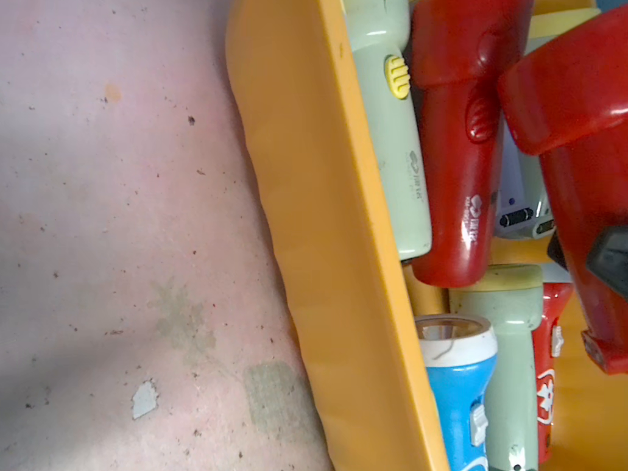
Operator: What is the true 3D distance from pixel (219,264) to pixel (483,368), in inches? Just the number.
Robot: 5.0
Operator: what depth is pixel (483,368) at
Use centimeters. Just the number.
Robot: 19.7
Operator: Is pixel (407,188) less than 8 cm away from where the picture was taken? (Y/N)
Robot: N
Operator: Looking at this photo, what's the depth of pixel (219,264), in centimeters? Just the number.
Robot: 16.7
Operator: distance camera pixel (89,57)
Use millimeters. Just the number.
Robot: 144
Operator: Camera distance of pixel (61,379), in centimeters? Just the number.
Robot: 11.7
